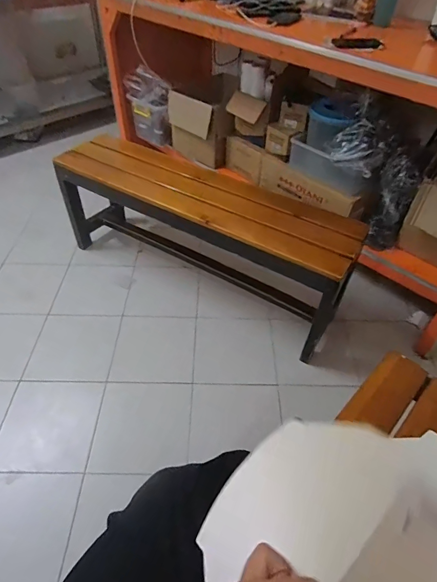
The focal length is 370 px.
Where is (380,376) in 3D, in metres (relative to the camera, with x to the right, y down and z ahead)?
(0.353, 0.187, 0.793)

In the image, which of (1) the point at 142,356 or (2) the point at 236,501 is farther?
(1) the point at 142,356

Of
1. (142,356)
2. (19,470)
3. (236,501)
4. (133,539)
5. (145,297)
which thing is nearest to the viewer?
(236,501)

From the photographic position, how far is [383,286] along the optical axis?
4.967 feet

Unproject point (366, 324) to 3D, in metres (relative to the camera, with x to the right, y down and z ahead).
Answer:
(0.613, 0.140, 1.508)

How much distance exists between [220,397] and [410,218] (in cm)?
96.4

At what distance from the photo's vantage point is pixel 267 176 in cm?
169.9

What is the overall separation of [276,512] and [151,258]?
1.441 metres

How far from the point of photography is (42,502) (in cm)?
103.0

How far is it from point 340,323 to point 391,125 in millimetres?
778

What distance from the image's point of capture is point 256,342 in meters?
1.394

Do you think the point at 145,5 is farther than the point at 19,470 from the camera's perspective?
Yes

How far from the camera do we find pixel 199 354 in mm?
1352

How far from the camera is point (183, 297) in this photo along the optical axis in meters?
1.545

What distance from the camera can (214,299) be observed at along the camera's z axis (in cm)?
155.1

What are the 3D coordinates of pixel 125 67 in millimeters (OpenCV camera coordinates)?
(-484, -1168, 1923)

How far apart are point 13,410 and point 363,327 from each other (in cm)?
132.0

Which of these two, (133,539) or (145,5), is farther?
(145,5)

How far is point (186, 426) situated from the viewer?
1.167 meters

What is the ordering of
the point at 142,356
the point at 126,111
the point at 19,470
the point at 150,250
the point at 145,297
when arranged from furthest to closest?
the point at 126,111 → the point at 150,250 → the point at 145,297 → the point at 142,356 → the point at 19,470

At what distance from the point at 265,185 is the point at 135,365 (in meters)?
1.014

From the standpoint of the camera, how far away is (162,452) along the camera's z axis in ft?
3.688

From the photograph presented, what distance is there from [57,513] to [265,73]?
1.763 m
